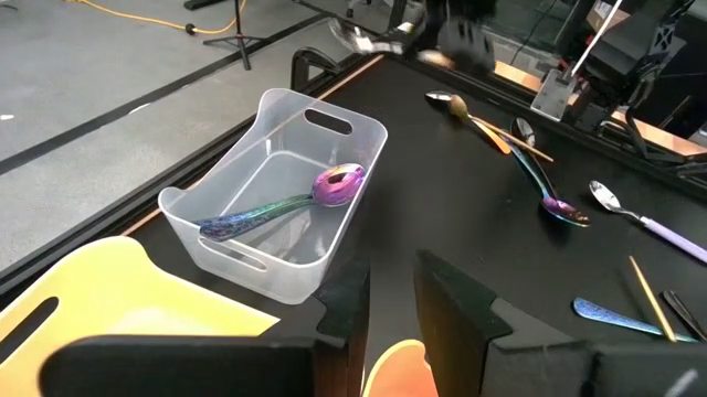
### farther from camera: point (198, 322) or point (54, 180)?
Point (54, 180).

### Find the distance between point (106, 294) and the camera.
255 millimetres.

### What's the distance to point (224, 51) from the camera position?
2150 millimetres.

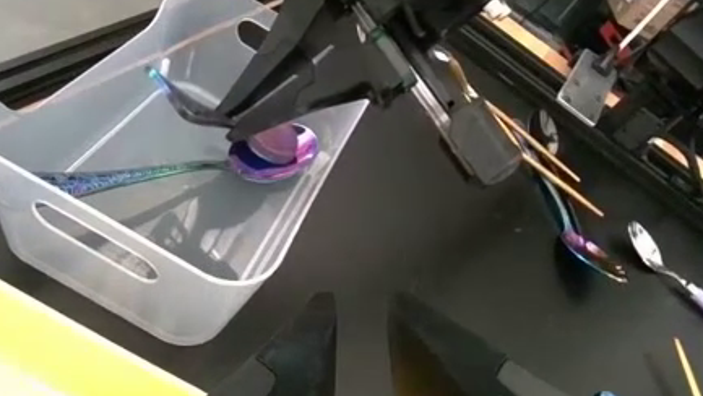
### farther from camera: point (353, 229) or point (232, 361)?
Point (353, 229).

### Find the distance between point (10, 278) and the camera.
239 millimetres.

### What's the distance to point (583, 106) from the camera position?
609 millimetres.

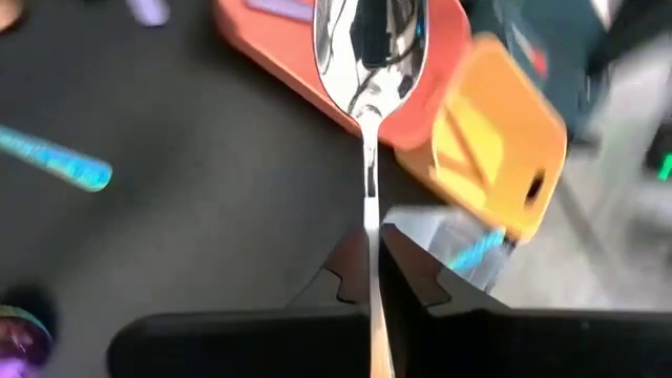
### farther from camera: point (221, 16) or point (566, 297)?
Point (566, 297).

### Find the distance between point (460, 180) and the camera.
435 millimetres.

### What's the distance to point (527, 166) from the camera position?
439 millimetres.

